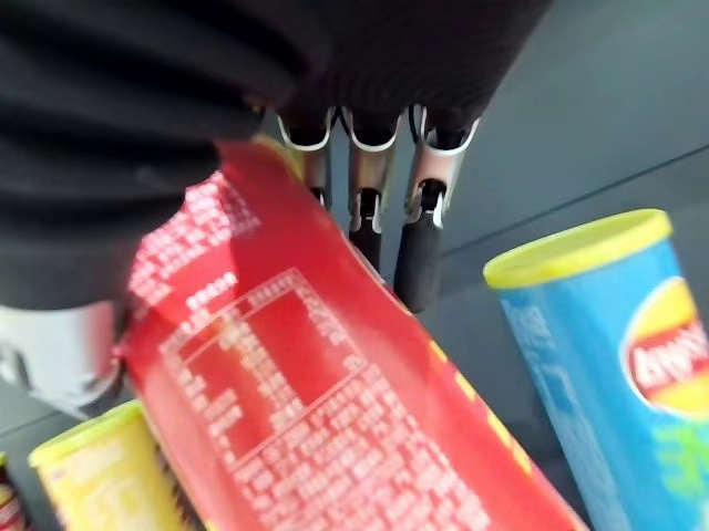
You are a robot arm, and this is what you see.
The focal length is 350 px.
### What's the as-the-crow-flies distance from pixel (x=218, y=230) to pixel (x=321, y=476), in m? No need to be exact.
0.06

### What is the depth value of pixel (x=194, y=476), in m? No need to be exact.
0.07

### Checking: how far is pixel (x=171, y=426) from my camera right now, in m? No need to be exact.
0.07

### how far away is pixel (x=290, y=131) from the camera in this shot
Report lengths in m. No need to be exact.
0.11

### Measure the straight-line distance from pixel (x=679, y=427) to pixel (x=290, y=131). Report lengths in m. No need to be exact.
0.19

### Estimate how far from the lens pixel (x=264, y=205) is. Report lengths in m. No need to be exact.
0.09

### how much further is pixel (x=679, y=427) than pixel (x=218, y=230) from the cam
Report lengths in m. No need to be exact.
0.06

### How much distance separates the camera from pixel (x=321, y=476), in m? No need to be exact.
0.07

